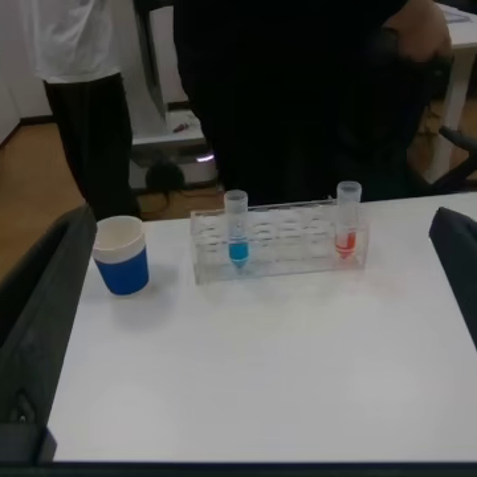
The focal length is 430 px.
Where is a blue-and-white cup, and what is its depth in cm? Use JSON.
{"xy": [121, 260], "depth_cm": 53.4}
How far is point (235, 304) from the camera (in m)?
0.56
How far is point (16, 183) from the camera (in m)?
2.47
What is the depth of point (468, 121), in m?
2.72
